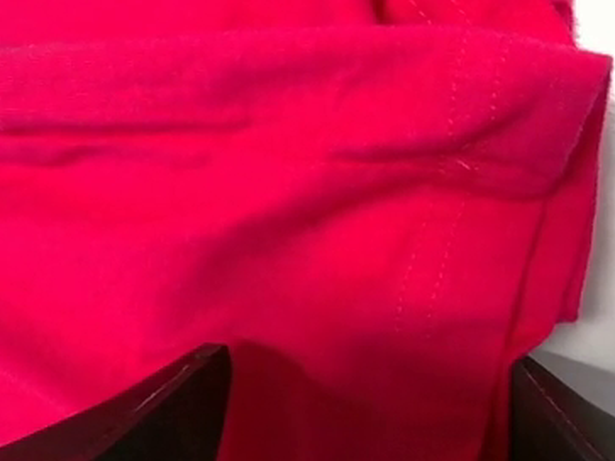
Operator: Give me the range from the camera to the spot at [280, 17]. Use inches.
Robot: 5.6
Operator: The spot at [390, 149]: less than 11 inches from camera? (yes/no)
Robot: Yes.
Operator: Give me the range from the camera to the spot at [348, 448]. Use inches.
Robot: 5.6
